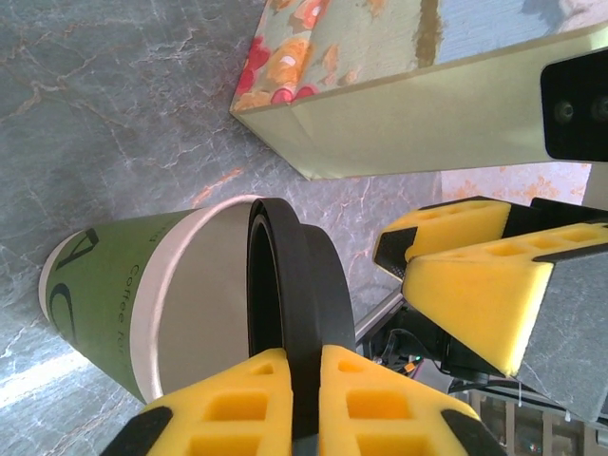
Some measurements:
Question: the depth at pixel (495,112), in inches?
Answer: roughly 7.9 inches

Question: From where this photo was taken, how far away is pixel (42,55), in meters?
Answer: roughly 0.175 meters

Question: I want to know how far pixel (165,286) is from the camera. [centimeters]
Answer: roughly 10.1 centimeters

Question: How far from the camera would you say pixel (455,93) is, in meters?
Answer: roughly 0.197 meters

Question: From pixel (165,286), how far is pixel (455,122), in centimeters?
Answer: roughly 19.0 centimeters

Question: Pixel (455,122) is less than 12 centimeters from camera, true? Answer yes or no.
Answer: no

